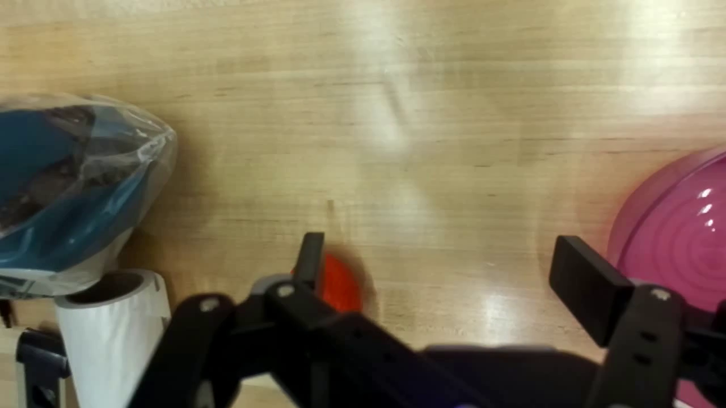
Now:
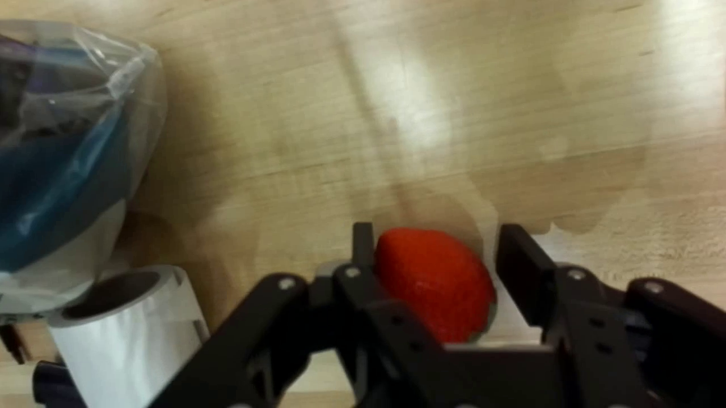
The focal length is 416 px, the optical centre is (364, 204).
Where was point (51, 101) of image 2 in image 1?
[101, 161]
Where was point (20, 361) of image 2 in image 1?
[8, 326]
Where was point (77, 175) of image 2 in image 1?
[109, 214]
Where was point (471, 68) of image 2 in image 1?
[385, 180]
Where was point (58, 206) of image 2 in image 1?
[92, 232]
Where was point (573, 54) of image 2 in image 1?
[448, 185]
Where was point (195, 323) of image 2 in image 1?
[163, 319]
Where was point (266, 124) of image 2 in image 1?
[243, 185]
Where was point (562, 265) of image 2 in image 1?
on the gripper
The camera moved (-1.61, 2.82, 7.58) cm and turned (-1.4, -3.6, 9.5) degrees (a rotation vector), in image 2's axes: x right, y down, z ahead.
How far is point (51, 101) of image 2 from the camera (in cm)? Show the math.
In image 1: (101, 161)
Lens distortion: small
Corrected for the turn = (101, 161) rotated by (1.4, 3.6, -9.5) degrees = (132, 193)
Shift in y = 193 − 101 = 92 px
Pixels from centre = 193 − 204 = -11 px
Depth = (focal length × move down − pixels from centre × move ahead) / shift = (416 × 2.82 − (-11) × 7.58) / 92 = (1173.12 − (-83.38)) / 92 = 1256.5 / 92 = 13.7 cm
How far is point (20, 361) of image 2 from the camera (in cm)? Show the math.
In image 1: (8, 326)
Lens distortion: small
Corrected for the turn = (8, 326) rotated by (1.4, 3.6, -9.5) degrees = (76, 361)
Shift in x = 76 − 20 = 56 px
Pixels from centre = 76 − 364 = -288 px
Depth = (focal length × move right − pixels from centre × move ahead) / shift = (416 × (-1.61) − (-288) × 7.58) / 56 = (-669.76 − (-2183.04)) / 56 = 1513.28 / 56 = 27.0 cm
